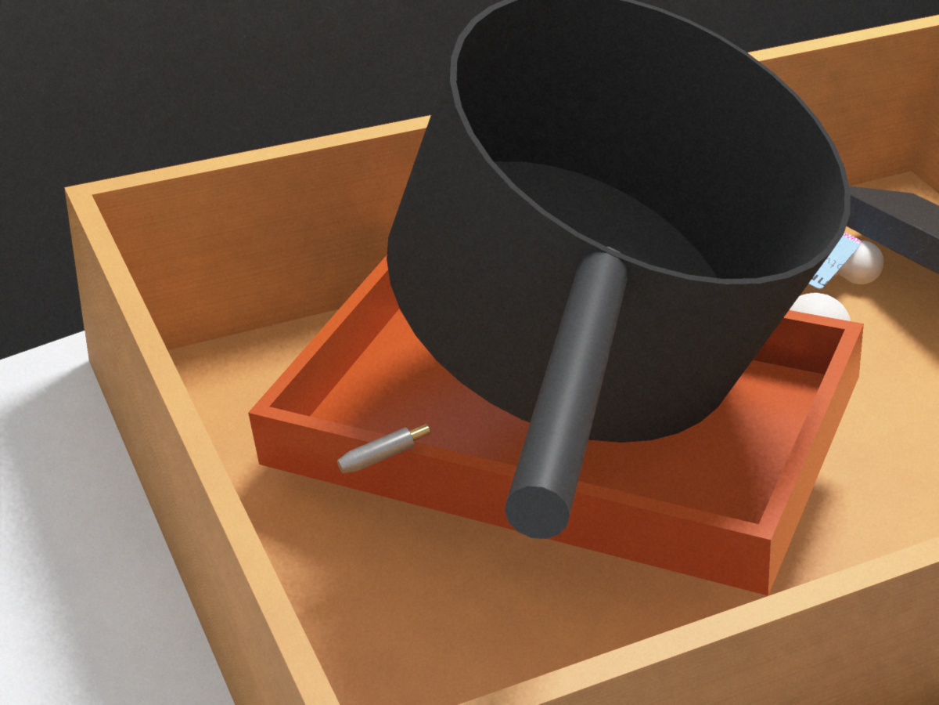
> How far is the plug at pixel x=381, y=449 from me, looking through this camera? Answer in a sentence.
The z-distance from the camera to the plug at pixel x=381, y=449 is 73.8 cm.
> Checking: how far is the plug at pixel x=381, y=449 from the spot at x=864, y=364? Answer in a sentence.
The vector from the plug at pixel x=381, y=449 to the spot at x=864, y=364 has a length of 33.6 cm.
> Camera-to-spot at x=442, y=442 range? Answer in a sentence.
The z-distance from the camera to the spot at x=442, y=442 is 80.1 cm.
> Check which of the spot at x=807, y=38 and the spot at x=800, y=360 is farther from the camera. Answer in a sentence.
As for the spot at x=807, y=38 and the spot at x=800, y=360, the farther away is the spot at x=807, y=38.
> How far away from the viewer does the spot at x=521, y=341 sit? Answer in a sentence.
The camera is separated from the spot at x=521, y=341 by 68.9 cm.
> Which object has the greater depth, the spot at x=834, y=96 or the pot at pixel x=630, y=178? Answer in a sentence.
Seen from the camera, of the spot at x=834, y=96 and the pot at pixel x=630, y=178 the further one is the spot at x=834, y=96.
